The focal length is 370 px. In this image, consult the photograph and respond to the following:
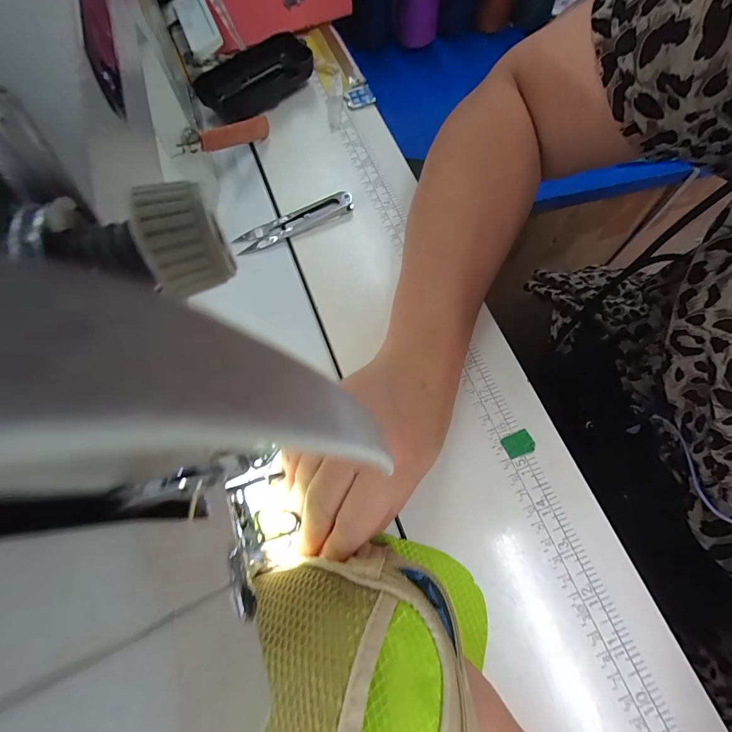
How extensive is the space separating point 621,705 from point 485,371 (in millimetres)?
194

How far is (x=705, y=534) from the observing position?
0.24m

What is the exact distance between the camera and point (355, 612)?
161mm

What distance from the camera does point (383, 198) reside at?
31.9cm

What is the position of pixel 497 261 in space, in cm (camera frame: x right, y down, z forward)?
(9.1, -7.2, 25.9)

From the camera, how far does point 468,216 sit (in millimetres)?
247

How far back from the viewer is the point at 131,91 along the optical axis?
0.22 m

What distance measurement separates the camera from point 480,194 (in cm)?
24.8

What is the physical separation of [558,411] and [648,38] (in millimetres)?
314

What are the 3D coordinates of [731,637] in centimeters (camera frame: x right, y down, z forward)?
(31.0, 23.1, 31.7)

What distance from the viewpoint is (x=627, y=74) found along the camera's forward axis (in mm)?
201

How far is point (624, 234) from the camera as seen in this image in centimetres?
68.1

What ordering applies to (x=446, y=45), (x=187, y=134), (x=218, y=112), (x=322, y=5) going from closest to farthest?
(x=187, y=134), (x=218, y=112), (x=322, y=5), (x=446, y=45)

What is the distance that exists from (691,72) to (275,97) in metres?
0.32

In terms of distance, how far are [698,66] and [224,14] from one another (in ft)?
1.25

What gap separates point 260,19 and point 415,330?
37.9 centimetres

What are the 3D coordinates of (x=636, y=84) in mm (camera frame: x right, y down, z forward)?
(146, -151, 201)

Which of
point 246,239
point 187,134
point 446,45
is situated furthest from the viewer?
point 446,45

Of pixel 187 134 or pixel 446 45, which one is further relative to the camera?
pixel 446 45

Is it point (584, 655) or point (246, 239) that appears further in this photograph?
point (246, 239)

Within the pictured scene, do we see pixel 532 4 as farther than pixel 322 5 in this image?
Yes

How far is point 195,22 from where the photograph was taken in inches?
11.36

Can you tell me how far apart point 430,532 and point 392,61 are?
0.74 metres
